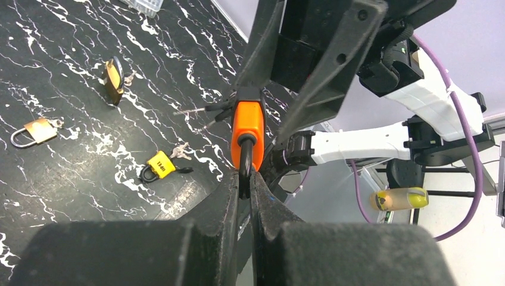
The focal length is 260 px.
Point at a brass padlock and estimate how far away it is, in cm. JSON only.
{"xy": [41, 128], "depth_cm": 42.5}
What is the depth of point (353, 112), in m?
0.83
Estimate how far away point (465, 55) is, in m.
0.58
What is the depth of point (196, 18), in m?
0.70
